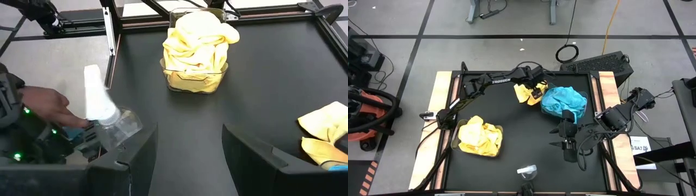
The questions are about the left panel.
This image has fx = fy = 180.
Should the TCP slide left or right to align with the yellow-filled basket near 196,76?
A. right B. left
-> A.
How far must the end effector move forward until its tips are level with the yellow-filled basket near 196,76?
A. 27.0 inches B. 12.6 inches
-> B.
